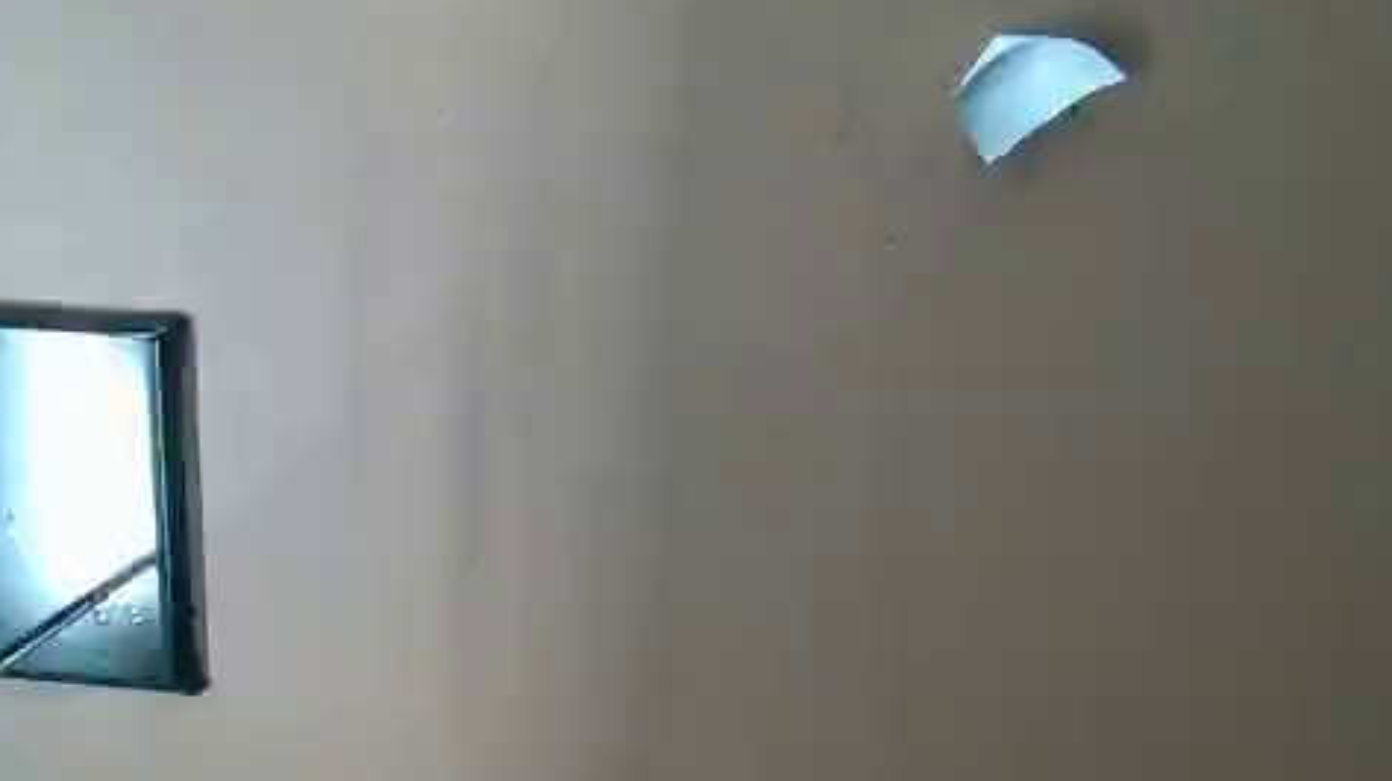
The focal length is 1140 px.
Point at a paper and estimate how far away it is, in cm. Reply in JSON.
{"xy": [1029, 86], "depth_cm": 51.5}
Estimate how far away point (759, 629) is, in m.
0.60
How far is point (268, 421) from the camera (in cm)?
58.2
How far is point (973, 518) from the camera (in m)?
0.58
